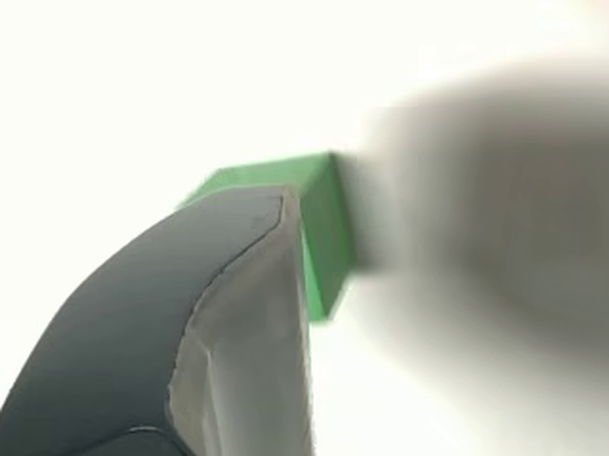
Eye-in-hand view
<question>Camera distance of point 598,420? A rough figure will do.</question>
<answer>I'd say 25 cm.</answer>
<question>How much distance separates the camera from point 604,283? A rough figure will do.</question>
<answer>About 23 cm.</answer>
<question>which one is more distant point 81,168 or point 468,178</question>
<answer>point 81,168</answer>
<question>From the camera's point of view, is point 562,16 more than 8 cm away? Yes or no?</question>
<answer>Yes</answer>
<question>Tell me if point 556,424 is nearer to the camera than 10 cm. Yes or no?</question>
<answer>No</answer>
<question>In the actual world, point 476,174 is how far from point 562,16? A rough figure will do.</question>
<answer>Around 5 cm.</answer>
